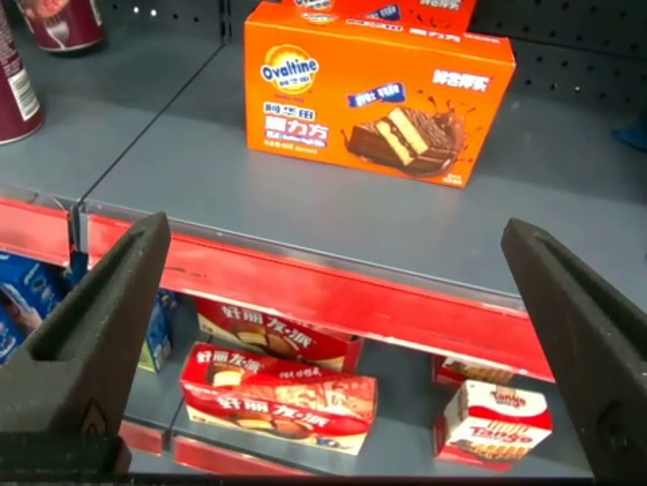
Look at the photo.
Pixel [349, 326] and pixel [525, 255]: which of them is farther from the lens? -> pixel [349, 326]
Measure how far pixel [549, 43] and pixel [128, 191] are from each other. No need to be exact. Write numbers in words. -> forty-three centimetres
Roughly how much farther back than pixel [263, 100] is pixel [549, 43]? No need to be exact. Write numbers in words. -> thirteen centimetres
